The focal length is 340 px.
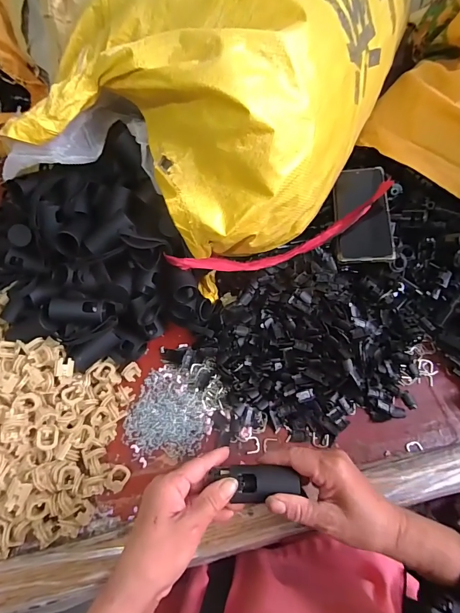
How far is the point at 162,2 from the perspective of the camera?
37.0cm

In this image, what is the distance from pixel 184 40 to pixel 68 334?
34.5cm

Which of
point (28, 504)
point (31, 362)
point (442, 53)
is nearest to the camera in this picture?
point (28, 504)

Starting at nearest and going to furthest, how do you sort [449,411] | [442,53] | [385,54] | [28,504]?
[28,504], [449,411], [385,54], [442,53]

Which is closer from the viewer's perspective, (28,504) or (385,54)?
(28,504)

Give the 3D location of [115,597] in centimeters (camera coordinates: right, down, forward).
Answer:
(-7.9, 20.1, 23.8)

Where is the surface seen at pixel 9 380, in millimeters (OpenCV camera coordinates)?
(-242, 81, 379)

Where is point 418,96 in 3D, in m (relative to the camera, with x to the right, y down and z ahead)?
(0.303, -0.338, 0.554)

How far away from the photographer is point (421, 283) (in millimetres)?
500

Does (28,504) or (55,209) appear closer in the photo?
(28,504)

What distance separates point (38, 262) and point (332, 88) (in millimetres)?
414

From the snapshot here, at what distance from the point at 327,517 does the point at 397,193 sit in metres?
0.47

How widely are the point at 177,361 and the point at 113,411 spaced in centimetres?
10.1

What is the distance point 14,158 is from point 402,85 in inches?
24.92

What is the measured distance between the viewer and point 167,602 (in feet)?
1.27

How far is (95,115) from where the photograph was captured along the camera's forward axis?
43.5 centimetres

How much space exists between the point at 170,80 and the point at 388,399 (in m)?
0.44

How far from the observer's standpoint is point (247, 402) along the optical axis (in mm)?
433

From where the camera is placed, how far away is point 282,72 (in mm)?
341

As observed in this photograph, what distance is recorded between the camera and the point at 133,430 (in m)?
0.42

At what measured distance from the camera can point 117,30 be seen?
387 millimetres

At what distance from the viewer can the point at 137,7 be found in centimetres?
37.5

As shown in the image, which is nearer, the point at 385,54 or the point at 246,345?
the point at 246,345
